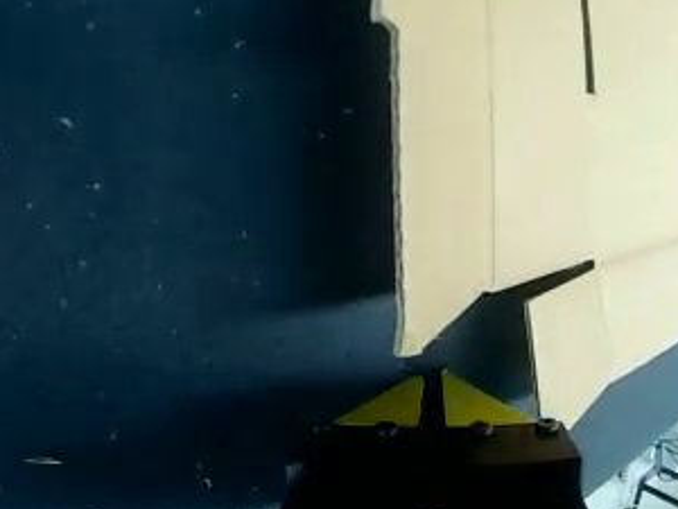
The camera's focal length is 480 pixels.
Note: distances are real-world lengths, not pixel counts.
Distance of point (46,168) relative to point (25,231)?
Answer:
Somewhere around 0.4 inches.
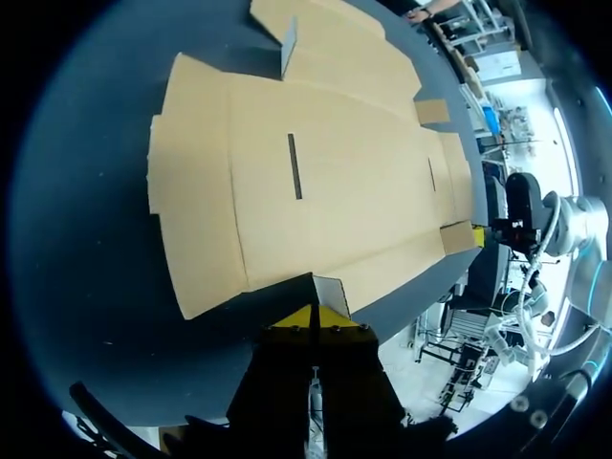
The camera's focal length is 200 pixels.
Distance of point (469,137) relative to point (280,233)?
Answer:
Somewhere around 24.1 inches.
